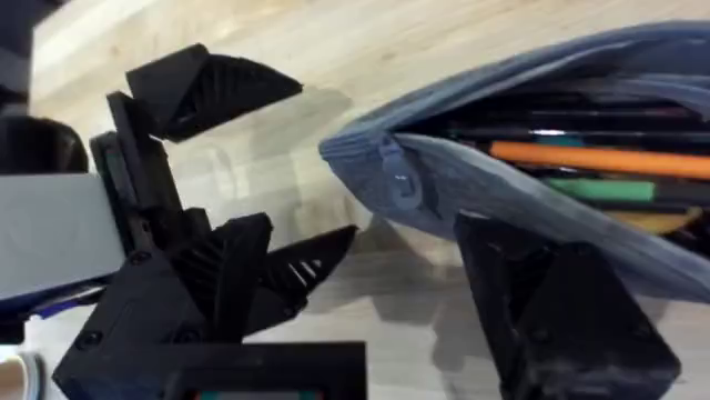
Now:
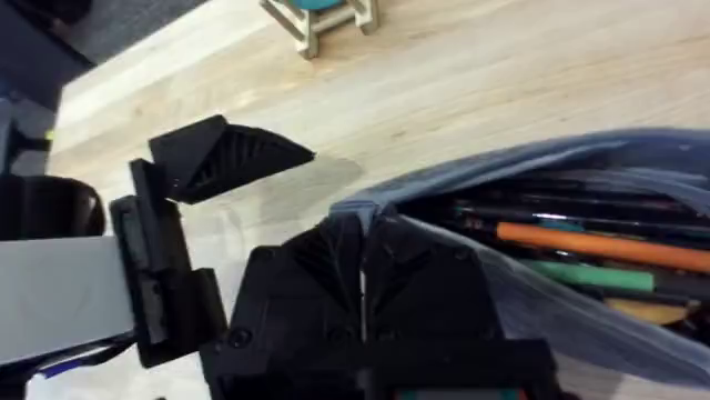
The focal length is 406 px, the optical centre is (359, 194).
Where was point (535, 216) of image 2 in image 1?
[531, 133]
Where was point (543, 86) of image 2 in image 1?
out of view
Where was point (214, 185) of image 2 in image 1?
[198, 120]
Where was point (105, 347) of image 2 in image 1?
[99, 287]
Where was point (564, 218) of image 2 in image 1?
[562, 133]
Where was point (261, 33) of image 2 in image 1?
out of view
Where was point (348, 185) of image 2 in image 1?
[338, 116]
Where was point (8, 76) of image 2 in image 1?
out of view
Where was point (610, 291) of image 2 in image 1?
[609, 203]
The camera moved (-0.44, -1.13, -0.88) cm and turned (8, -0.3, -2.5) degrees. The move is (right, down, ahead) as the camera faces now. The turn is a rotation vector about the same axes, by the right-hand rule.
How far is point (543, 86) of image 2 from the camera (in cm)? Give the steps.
Match in image 1: out of view, so can't triangulate
Depth by eye: about 28.0 cm
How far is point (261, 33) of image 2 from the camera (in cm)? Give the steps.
Match in image 1: out of view, so can't triangulate
Depth by eye: about 45.8 cm
